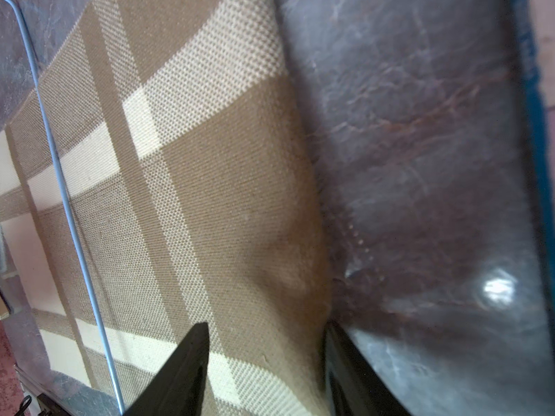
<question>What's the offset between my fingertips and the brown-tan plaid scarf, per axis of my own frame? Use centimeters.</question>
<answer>Left by 4.6 centimetres, up by 7.8 centimetres, forward by 5.9 centimetres</answer>
